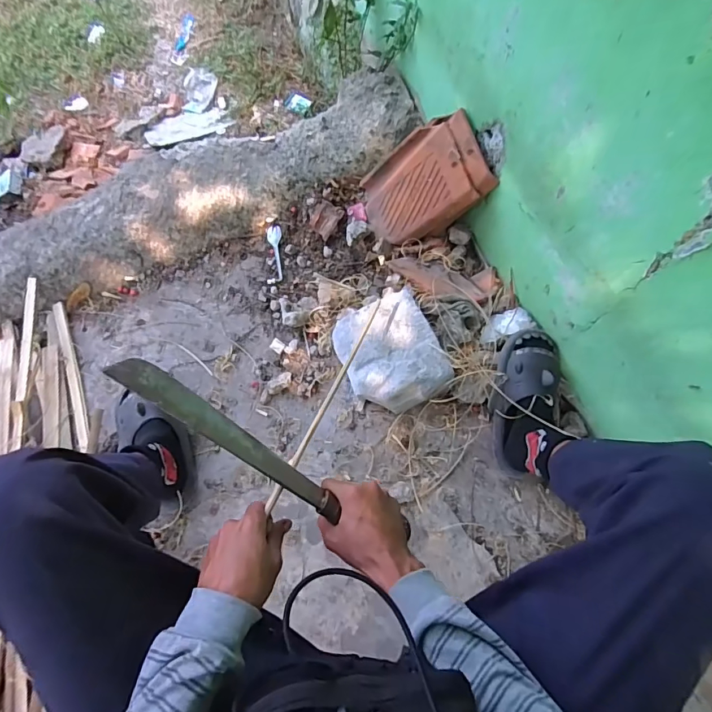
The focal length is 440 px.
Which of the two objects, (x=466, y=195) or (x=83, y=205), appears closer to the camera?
(x=466, y=195)

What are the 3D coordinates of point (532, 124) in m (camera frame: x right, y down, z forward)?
(0.305, -0.401, 0.768)

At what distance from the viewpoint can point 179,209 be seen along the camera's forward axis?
1111mm

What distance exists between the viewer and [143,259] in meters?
1.110

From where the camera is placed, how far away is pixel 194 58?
220.6cm

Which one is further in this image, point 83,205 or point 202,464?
point 83,205

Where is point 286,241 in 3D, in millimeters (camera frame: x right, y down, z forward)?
(-179, -296, 1148)

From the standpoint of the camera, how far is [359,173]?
1177 mm

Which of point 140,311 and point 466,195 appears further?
point 140,311

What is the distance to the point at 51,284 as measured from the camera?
106.0 centimetres

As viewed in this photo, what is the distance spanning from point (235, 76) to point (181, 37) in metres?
0.719

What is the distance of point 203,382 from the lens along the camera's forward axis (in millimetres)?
1014

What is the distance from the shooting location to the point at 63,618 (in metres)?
0.392

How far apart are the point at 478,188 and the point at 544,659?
32.61 inches

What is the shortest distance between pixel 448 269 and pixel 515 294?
0.562 ft

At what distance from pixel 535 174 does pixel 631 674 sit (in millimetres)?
739

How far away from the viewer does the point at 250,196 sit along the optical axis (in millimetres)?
1141

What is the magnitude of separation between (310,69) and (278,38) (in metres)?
0.449

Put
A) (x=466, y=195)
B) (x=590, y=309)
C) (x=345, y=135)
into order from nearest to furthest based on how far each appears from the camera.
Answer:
1. (x=590, y=309)
2. (x=466, y=195)
3. (x=345, y=135)

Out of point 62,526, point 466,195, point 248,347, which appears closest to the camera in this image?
point 62,526

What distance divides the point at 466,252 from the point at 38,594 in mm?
1021

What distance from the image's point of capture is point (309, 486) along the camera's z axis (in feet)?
1.718

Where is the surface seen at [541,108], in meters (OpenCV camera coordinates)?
(0.306, -0.410, 0.735)
